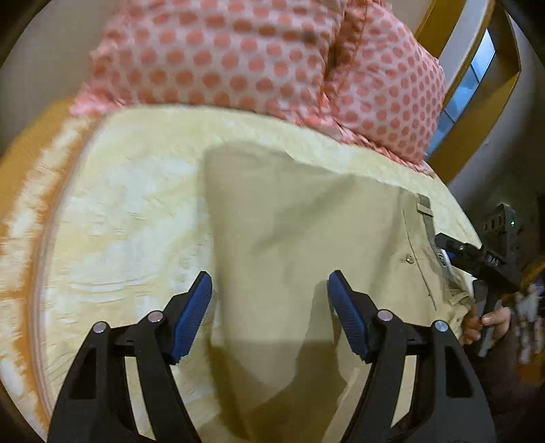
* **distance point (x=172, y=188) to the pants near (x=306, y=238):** 13.1 cm
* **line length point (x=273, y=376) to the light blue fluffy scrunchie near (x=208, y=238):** light blue fluffy scrunchie not found
